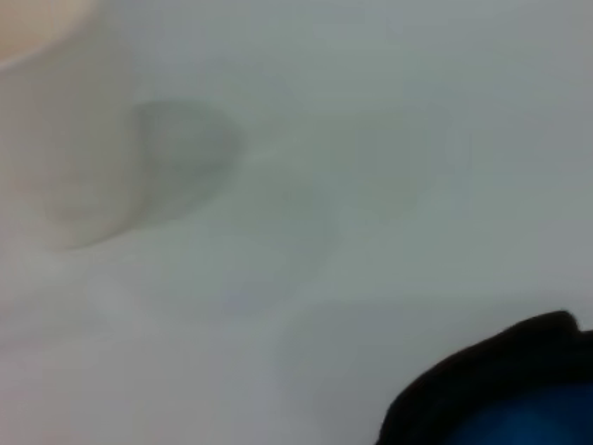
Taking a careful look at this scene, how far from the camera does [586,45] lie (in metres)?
0.306

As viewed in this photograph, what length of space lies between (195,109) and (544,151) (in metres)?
0.126

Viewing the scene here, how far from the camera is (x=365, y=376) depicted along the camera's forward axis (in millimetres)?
227

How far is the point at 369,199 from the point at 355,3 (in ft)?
0.367

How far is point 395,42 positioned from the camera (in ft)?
1.064

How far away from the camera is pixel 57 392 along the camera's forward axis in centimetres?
23.9

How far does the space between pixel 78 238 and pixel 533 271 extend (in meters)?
0.139

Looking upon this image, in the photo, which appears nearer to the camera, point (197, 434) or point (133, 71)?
point (197, 434)

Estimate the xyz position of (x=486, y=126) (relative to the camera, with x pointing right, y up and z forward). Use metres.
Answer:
(0.064, 0.033, 0.286)

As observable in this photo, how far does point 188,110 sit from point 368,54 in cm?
7.1

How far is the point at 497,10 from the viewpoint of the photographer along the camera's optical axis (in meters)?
0.328

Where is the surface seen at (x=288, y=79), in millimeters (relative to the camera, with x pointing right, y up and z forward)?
(-3, 54, 318)

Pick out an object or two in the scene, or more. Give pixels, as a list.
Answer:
- cup (10, 86)

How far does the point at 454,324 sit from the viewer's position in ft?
0.766

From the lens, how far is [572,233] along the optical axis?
0.818ft

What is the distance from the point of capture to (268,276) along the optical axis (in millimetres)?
255
